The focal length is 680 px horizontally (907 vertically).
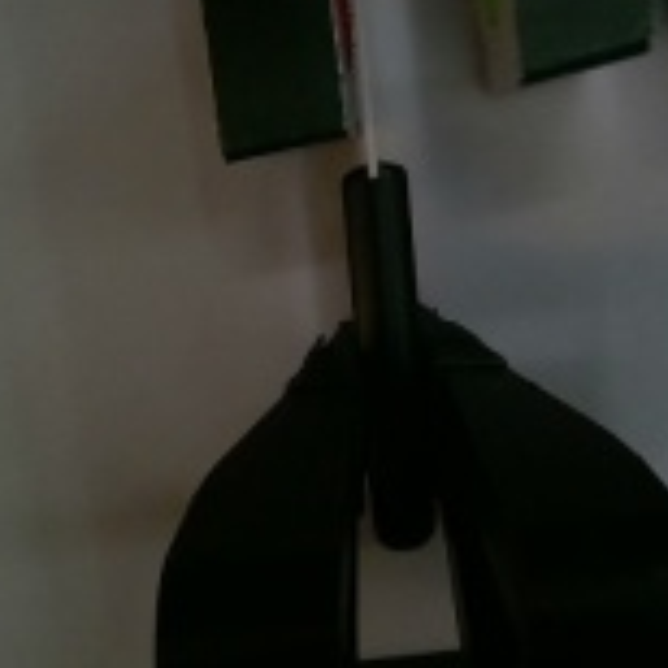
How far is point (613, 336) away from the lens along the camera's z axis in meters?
0.142

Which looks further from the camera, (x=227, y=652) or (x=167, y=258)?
(x=167, y=258)

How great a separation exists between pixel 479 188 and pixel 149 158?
71mm

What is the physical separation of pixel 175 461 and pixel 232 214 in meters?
0.044

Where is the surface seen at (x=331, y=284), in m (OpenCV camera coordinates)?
(0.000, -0.008, 0.147)

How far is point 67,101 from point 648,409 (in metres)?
0.135

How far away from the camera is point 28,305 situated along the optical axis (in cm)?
15.4

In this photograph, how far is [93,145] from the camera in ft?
0.487

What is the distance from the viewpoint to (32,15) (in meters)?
0.146

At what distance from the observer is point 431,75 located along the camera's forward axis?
0.139 metres

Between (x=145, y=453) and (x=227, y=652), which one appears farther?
(x=145, y=453)

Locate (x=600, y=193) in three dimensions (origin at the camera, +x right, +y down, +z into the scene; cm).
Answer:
(5.6, -2.2, 13.9)

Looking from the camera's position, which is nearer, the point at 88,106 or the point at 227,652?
the point at 227,652

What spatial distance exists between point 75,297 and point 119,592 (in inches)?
2.04

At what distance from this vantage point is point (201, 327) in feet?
0.495

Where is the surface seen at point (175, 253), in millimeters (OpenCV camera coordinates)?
(-34, -13, 150)

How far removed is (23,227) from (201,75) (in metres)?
0.048

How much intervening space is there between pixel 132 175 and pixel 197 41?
0.085 feet

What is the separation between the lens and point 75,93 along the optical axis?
0.147m

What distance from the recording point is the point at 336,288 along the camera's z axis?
0.147 meters

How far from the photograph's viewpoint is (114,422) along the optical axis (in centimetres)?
15.6
